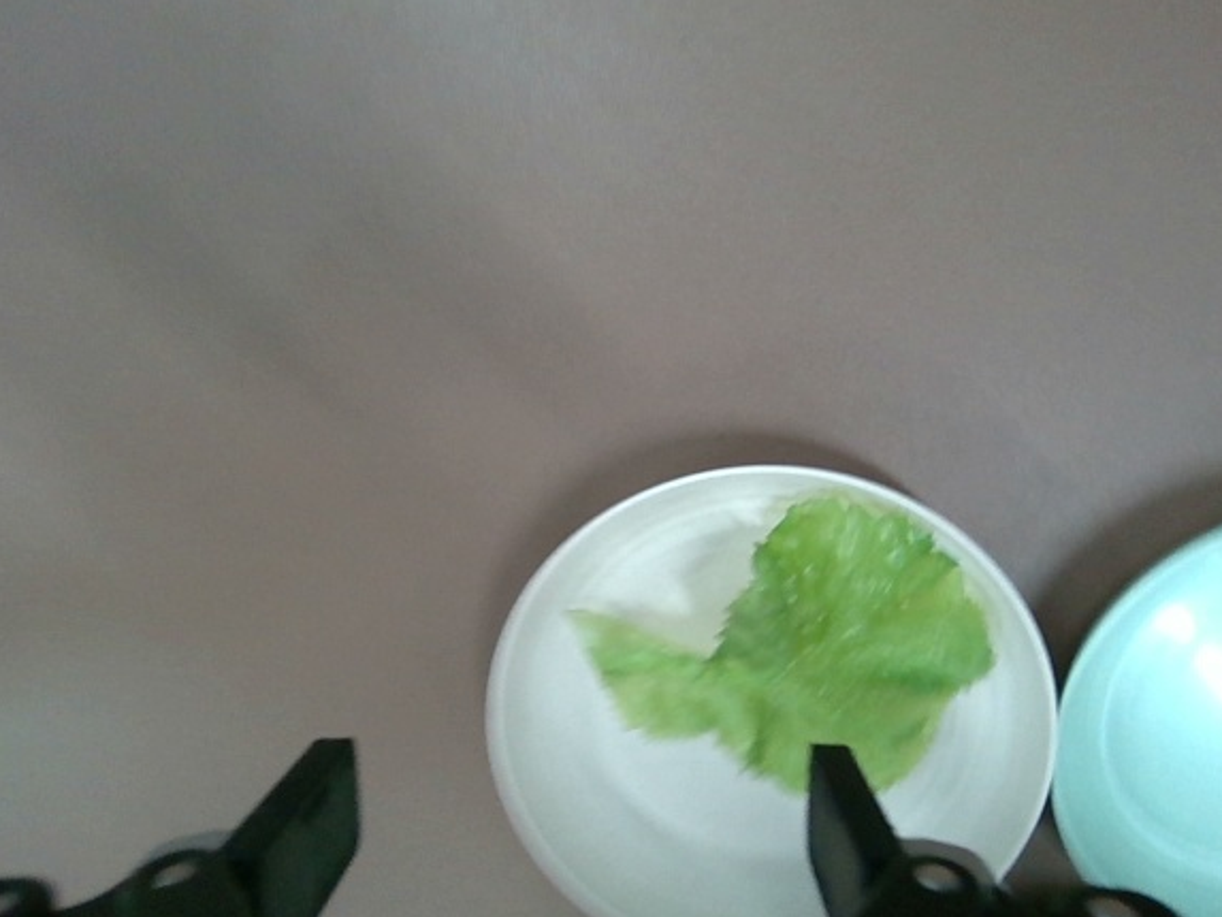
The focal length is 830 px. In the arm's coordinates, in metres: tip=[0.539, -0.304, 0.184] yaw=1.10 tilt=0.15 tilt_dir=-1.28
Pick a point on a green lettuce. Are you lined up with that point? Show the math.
Green lettuce: at (851, 638)
Spot straight below the gripper: (656, 551)
Error right in the image ~ 0.078 m
Error up in the image ~ -0.031 m
Image right, in the arm's axes = (cos(yaw), sin(yaw)) = (cos(1.10), sin(1.10)) = (0.454, 0.891)
Image up, in the arm's axes = (-sin(yaw), cos(yaw)) = (-0.891, 0.454)
Move = error right * image right + error up * image up = 0.078 * (0.454, 0.891) + (-0.031) * (-0.891, 0.454) = (0.063, 0.055) m
Target = tip + move = (0.539, -0.304) + (0.063, 0.055) = (0.602, -0.249) m
Length of the move = sqrt(0.063**2 + 0.055**2) = 0.084 m
Lined up (within 0.02 m)? 0.084 >= 0.02, so no
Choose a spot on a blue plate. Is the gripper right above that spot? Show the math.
Blue plate: at (1184, 719)
Spot straight below the gripper: (656, 551)
Error right in the image ~ 0.205 m
Error up in the image ~ -0.063 m
Image right, in the arm's axes = (cos(yaw), sin(yaw)) = (cos(1.10), sin(1.10)) = (0.454, 0.891)
Image up, in the arm's axes = (-sin(yaw), cos(yaw)) = (-0.891, 0.454)
Move = error right * image right + error up * image up = 0.205 * (0.454, 0.891) + (-0.063) * (-0.891, 0.454) = (0.149, 0.154) m
Target = tip + move = (0.539, -0.304) + (0.149, 0.154) = (0.688, -0.150) m
Length of the move = sqrt(0.149**2 + 0.154**2) = 0.214 m
Lined up (within 0.02 m)? 0.214 >= 0.02, so no
